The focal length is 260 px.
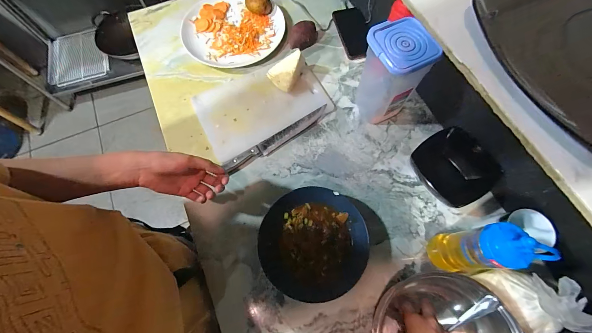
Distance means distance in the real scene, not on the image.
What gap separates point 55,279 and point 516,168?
68.2 centimetres

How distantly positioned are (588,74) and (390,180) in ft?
1.12

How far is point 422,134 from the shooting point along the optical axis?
1.965 feet

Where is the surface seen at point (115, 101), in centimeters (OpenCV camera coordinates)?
(-119.4, -43.2, 173.8)

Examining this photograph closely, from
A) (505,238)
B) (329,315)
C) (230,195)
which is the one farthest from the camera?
(230,195)

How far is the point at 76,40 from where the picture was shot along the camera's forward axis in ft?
5.52

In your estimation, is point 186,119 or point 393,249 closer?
point 393,249

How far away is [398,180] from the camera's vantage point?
22.14 inches

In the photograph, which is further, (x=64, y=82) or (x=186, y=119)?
(x=64, y=82)

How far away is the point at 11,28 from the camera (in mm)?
1556

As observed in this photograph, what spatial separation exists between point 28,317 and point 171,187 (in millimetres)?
256

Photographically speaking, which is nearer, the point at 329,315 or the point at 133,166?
the point at 133,166

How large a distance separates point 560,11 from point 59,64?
91.49 inches

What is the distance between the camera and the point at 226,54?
0.68 metres

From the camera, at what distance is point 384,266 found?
49.3 cm

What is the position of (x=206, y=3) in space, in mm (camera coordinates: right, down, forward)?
(-251, -457, 738)

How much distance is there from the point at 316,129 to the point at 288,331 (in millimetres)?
408

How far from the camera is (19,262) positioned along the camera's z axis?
0.22m

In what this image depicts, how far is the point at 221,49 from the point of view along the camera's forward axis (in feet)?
2.22

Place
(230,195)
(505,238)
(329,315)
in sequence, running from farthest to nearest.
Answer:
(230,195), (329,315), (505,238)

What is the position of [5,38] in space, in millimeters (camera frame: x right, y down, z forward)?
(-1751, -771, 1583)

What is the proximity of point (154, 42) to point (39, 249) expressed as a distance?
2.216 feet

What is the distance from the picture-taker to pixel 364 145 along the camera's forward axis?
1.944ft
